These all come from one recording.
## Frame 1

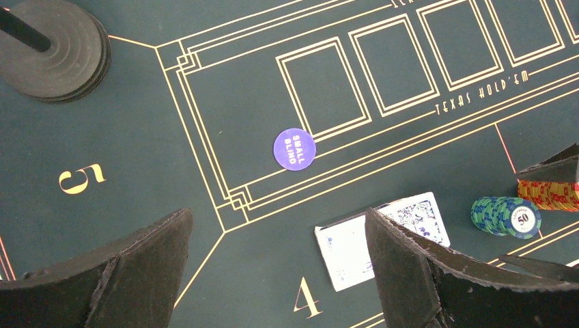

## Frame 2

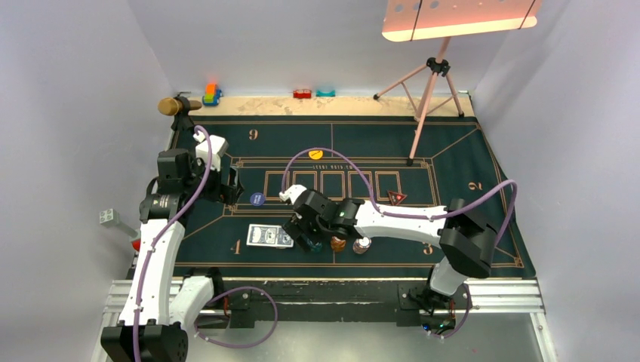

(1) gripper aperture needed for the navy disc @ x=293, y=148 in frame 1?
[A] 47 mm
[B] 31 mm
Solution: [A]
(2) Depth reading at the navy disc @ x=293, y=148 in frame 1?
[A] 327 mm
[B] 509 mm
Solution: [A]
